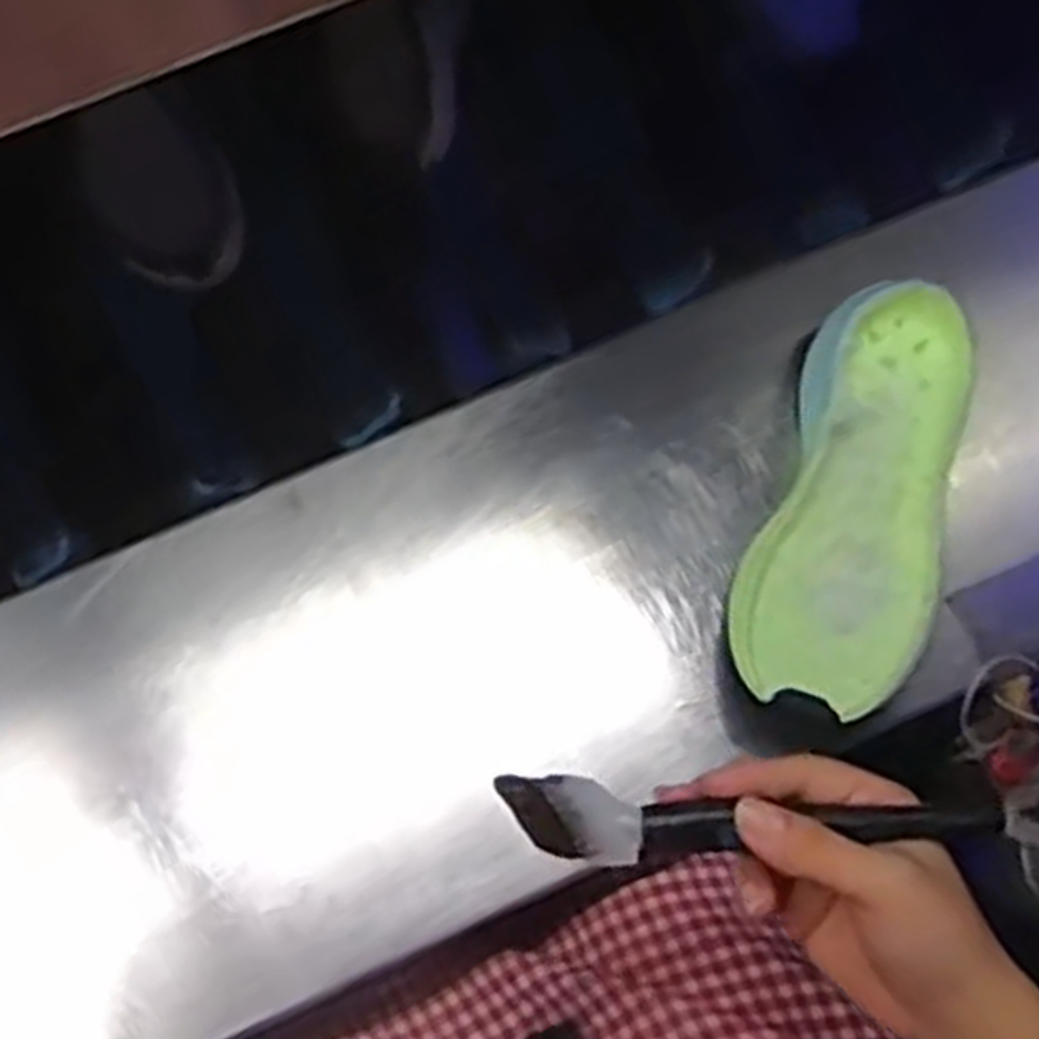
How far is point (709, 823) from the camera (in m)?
0.439
